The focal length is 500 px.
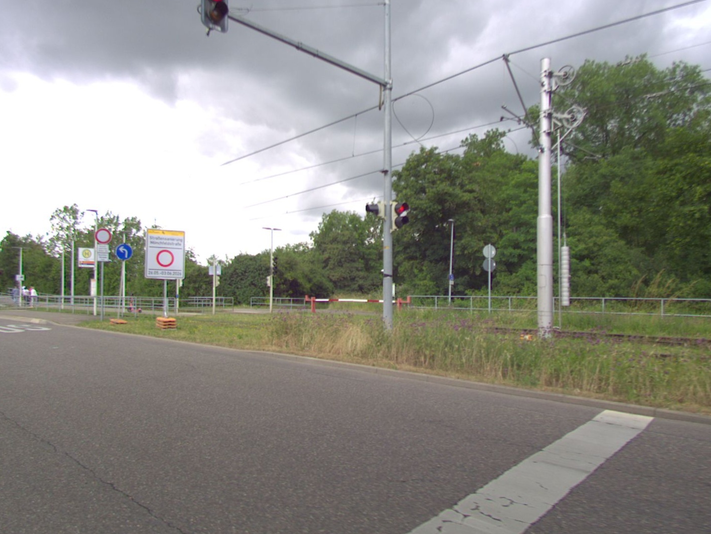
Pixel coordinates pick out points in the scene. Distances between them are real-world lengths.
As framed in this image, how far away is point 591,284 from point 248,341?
67.5 ft

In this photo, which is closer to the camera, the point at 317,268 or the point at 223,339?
the point at 223,339

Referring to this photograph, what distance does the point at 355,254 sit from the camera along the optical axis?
63.5 m

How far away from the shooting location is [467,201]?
31262 millimetres

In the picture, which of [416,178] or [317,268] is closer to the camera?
[416,178]

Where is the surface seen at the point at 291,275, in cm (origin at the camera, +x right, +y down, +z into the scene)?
(-628, 84, 4923)

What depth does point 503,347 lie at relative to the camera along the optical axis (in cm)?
808

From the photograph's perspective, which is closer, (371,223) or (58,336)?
(58,336)

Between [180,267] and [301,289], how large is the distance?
34133 mm

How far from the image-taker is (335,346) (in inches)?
399

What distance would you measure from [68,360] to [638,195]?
3328cm

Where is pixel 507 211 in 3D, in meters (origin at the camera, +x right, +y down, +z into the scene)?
(10.91, -3.82, 36.38)

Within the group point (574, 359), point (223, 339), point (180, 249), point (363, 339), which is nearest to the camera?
point (574, 359)

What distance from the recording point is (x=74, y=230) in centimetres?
6689

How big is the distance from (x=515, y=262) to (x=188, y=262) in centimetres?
2007

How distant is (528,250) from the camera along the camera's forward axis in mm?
31044

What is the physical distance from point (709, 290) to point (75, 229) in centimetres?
6971

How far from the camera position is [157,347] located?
466 inches

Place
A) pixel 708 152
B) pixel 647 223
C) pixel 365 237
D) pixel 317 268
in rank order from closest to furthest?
pixel 708 152
pixel 647 223
pixel 317 268
pixel 365 237

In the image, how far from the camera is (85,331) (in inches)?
631

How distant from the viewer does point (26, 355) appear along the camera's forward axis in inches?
410

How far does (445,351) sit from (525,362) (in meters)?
1.45

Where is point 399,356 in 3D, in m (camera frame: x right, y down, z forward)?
(0.79, 1.57, 9.02)
